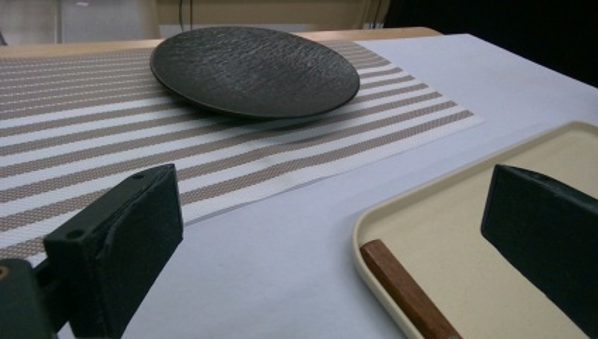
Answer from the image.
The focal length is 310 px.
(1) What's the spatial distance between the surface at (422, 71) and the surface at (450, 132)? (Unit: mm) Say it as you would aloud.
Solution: One hundred fifty-seven millimetres
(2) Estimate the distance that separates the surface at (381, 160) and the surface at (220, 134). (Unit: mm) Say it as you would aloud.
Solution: One hundred thirty-six millimetres
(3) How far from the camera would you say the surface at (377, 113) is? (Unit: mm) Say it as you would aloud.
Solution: Three hundred nineteen millimetres
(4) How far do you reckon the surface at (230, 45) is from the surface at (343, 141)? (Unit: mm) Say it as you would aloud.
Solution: One hundred ninety-one millimetres
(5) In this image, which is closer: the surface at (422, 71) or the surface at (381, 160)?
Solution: The surface at (381, 160)
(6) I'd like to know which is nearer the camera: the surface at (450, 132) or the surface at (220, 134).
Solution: The surface at (220, 134)
